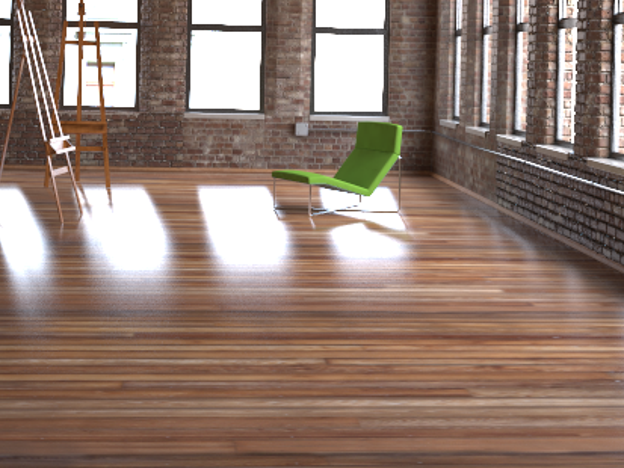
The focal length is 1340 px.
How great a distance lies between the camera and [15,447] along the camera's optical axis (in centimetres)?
473

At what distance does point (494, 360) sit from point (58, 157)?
33.8ft

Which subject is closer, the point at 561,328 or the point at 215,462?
the point at 215,462

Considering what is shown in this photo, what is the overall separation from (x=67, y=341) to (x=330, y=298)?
1798 millimetres

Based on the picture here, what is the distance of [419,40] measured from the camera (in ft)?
52.1

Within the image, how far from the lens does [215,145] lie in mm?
15839

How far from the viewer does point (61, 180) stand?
1433 cm

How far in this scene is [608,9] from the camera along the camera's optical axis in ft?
31.3

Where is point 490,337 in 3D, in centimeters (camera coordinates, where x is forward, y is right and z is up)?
(671, 88, -50)

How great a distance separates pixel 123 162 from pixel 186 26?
176 centimetres

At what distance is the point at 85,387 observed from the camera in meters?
5.57

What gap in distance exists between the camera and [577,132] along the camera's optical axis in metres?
9.92

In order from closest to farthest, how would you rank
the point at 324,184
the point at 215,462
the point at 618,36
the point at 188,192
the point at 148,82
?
the point at 215,462 < the point at 618,36 < the point at 324,184 < the point at 188,192 < the point at 148,82

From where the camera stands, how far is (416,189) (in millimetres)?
14222

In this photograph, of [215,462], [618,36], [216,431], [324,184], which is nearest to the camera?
[215,462]

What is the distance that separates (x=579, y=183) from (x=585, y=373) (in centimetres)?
410

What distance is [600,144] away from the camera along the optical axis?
9661 mm

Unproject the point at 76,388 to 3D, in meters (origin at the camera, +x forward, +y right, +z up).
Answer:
(5.55, -0.95, -0.61)

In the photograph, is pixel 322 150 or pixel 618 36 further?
pixel 322 150

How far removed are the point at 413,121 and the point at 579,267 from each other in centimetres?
719

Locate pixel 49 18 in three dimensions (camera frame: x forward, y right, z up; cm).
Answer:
(1547, -306, 250)

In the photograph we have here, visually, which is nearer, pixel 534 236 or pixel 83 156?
pixel 534 236

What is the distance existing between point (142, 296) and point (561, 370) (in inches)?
103
